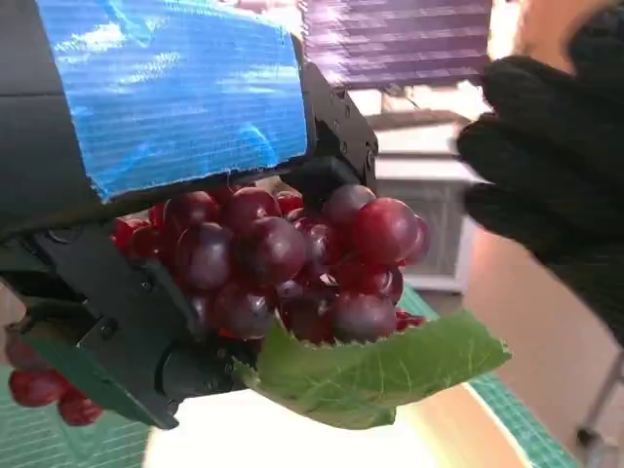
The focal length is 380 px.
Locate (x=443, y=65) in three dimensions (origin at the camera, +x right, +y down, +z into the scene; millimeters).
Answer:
(430, -554, 1233)

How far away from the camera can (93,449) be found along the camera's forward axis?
314mm

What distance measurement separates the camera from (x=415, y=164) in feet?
3.96

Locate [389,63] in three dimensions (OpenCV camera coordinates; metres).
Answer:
(0.258, -0.565, 1.244)

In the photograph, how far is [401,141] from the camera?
3.894 feet

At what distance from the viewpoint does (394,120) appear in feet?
4.39

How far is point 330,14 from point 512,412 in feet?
3.99

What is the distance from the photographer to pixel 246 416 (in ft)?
1.05

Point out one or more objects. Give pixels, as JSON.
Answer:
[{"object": "grapes", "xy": [283, 258]}, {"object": "leaf", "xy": [375, 367]}]

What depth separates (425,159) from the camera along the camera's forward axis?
3.917 ft

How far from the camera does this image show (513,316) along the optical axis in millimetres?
1461

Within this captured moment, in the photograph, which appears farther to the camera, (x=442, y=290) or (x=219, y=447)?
(x=442, y=290)

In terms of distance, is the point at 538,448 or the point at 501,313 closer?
the point at 538,448

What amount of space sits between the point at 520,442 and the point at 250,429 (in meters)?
0.22

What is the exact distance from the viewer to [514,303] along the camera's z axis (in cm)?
153.1

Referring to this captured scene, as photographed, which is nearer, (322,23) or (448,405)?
(448,405)

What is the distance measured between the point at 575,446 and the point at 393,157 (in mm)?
929

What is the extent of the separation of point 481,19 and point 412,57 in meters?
0.22
